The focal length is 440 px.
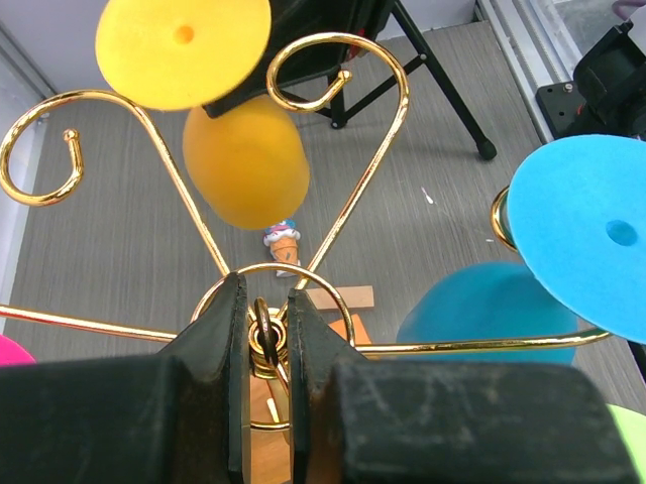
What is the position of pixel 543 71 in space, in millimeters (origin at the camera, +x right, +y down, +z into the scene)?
(297, -232, 616)

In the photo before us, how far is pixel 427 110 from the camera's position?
1.995 feet

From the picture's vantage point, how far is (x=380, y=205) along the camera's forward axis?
0.55 meters

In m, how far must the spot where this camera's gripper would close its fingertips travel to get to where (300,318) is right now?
0.04

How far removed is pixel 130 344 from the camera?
1.628 feet

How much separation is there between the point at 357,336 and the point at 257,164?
265 mm

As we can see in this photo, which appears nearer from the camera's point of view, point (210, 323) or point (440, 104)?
point (210, 323)

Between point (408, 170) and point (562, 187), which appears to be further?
point (408, 170)

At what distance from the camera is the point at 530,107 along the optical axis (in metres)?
0.59

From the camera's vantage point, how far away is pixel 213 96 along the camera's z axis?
0.17 m

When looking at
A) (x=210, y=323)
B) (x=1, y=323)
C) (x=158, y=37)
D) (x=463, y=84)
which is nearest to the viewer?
(x=210, y=323)

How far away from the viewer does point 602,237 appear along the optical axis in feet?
0.47

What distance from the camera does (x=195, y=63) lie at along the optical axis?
6.71 inches

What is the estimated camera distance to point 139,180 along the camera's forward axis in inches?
23.63

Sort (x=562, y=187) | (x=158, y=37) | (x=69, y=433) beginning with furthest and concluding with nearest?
(x=158, y=37)
(x=562, y=187)
(x=69, y=433)

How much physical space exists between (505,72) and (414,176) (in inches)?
8.43

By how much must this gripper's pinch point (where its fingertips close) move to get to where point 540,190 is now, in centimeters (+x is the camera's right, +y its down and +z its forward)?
(8.7, -3.5, -0.1)

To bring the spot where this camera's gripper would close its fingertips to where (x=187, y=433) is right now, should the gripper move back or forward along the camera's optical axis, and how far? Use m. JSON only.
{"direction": "back", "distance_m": 0.108}

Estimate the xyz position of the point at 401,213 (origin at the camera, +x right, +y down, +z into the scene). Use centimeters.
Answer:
(9.4, -3.5, 54.3)

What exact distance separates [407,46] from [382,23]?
474 millimetres

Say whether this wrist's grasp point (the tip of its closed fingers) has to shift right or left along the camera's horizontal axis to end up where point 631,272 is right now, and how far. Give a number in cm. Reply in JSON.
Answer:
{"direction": "right", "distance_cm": 10.8}

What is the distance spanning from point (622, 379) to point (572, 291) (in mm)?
397

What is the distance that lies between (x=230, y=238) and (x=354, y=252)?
157 millimetres

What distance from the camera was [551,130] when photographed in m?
0.57

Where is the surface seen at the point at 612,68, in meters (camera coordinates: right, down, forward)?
(0.278, -0.168, 0.445)

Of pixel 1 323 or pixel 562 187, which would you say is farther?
pixel 1 323

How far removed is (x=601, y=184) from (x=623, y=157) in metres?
0.01
